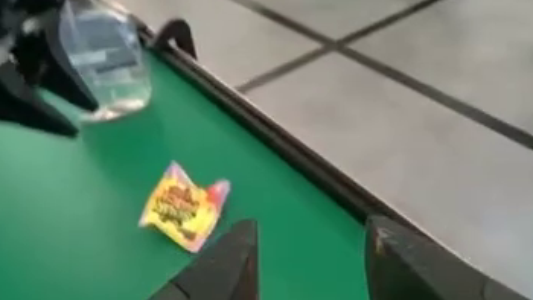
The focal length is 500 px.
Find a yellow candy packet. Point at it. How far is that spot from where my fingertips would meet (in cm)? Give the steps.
Where the fingertips would meet: pixel (310, 247), depth: about 10.9 cm
Yellow candy packet: pixel (183, 206), depth: about 44.9 cm
Forward = object depth - fingertip depth = 44.9 - 10.9 = 34.0 cm
Right of the fingertips: about -8.2 cm
Down from the fingertips: about 2.1 cm
Total distance = sqrt(forward^2 + right^2 + down^2) = sqrt(34.0^2 + (-8.2)^2 + 2.1^2) = 35.0 cm
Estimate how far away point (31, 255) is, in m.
0.445
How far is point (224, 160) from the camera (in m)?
0.520
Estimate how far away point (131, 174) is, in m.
0.516
